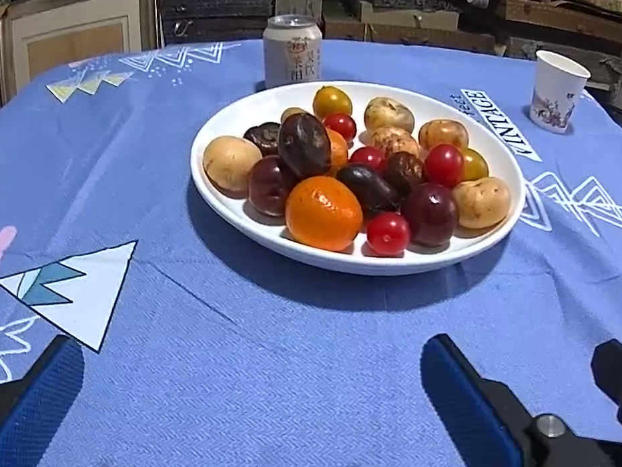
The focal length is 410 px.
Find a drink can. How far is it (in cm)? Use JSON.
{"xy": [292, 51], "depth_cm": 40.5}
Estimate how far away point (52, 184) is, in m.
0.347
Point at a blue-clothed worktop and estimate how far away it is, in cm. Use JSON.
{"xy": [257, 453], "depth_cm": 16.9}
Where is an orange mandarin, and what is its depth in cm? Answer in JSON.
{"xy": [322, 213], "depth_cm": 23.0}
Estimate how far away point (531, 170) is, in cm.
32.5
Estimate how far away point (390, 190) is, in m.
0.250
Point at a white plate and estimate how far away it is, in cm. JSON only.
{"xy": [488, 239], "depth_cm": 21.0}
